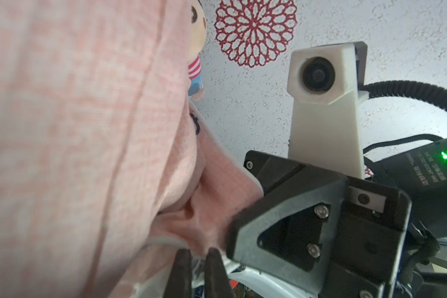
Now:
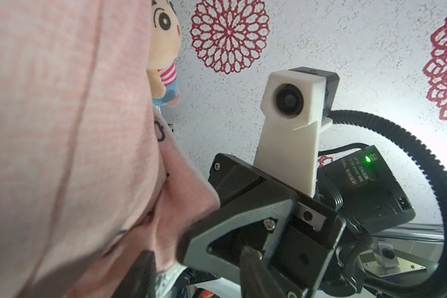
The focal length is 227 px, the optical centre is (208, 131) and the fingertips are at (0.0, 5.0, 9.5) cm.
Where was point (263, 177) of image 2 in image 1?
[302, 164]
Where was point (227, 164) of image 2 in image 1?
[261, 159]
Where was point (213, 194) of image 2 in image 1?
[254, 182]
